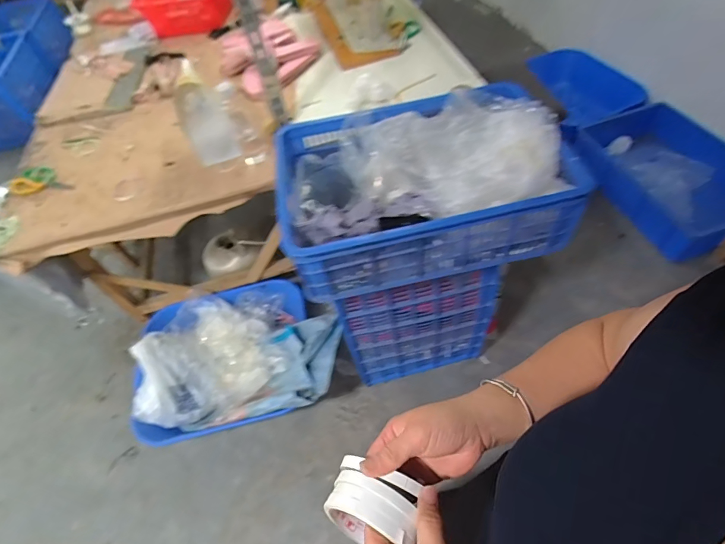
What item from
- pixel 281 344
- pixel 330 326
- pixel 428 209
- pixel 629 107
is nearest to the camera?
pixel 428 209

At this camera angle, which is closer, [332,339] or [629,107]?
[332,339]

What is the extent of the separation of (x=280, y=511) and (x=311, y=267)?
0.836 metres

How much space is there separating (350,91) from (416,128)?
321 millimetres

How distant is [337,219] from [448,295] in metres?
0.372

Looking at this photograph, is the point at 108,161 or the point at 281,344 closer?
the point at 108,161

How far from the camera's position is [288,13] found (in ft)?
4.476

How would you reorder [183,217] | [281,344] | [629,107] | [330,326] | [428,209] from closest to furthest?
1. [428,209]
2. [183,217]
3. [330,326]
4. [281,344]
5. [629,107]

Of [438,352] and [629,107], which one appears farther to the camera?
[629,107]

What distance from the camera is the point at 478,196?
0.740m

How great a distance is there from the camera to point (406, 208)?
32.33 inches

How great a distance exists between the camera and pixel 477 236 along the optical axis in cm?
79.4

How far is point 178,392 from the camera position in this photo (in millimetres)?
1272

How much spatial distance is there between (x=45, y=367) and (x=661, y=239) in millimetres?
2342

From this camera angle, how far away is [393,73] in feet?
3.834

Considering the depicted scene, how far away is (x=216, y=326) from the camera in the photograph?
138.8cm

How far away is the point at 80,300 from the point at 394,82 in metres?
1.096

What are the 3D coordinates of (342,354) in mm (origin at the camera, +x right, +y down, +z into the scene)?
(-65, 267, 1316)

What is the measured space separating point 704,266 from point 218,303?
1.695 metres

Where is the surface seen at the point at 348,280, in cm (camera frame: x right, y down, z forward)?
(-2.9, 1.8, 83.5)

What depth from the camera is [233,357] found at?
1360mm

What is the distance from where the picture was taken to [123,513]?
1.192m

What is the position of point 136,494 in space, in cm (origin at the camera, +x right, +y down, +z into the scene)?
(-67.3, 66.4, 121.1)
